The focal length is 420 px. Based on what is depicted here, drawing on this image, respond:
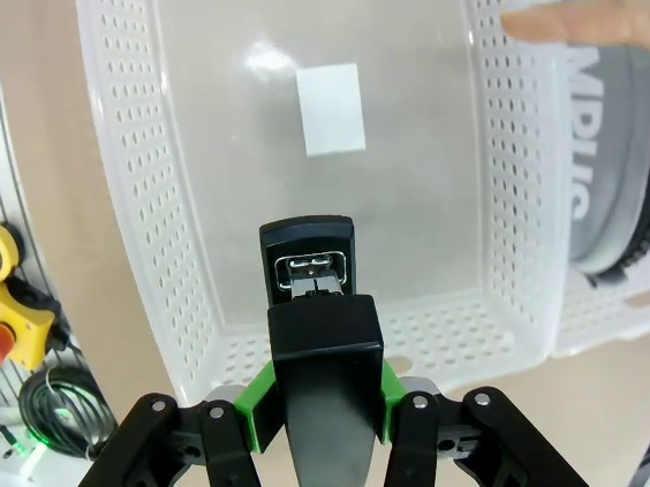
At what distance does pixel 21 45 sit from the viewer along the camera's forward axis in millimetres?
204

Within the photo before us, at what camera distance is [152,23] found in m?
0.207

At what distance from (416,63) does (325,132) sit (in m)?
0.069

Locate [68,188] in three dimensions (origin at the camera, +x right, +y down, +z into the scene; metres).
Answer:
(-0.170, -0.036, 0.241)

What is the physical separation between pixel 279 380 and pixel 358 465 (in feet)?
0.193

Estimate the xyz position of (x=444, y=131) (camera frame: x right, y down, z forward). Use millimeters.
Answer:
(73, -68, 243)

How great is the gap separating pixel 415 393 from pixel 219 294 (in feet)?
0.620

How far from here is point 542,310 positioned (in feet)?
0.706

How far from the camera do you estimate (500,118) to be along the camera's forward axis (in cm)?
22.1

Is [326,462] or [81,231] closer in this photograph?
[326,462]

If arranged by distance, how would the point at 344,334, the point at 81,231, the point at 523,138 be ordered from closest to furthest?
the point at 344,334 < the point at 523,138 < the point at 81,231

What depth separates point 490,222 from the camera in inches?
10.18

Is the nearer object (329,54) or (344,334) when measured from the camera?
(344,334)

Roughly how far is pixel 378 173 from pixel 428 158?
0.106 ft

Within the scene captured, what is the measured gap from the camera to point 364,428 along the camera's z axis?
4.61 inches

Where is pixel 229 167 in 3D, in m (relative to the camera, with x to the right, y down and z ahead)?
(-0.057, -0.045, 0.244)

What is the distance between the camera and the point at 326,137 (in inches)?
9.48

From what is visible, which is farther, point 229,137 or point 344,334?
point 229,137

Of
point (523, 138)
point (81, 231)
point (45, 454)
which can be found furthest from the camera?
point (45, 454)

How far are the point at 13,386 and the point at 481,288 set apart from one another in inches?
23.58

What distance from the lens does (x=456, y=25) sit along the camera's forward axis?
0.722 feet

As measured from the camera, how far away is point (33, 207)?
24.4cm

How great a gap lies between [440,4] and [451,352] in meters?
0.209
